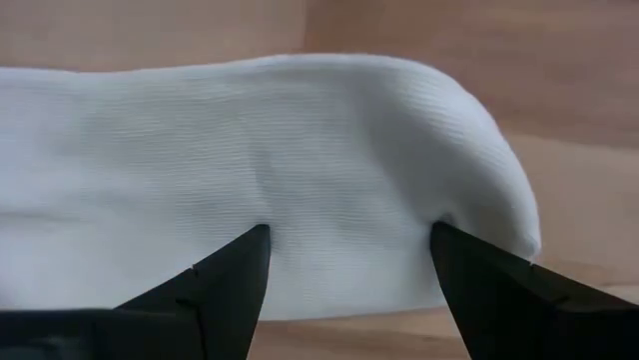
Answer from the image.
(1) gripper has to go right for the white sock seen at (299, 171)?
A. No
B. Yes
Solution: A.
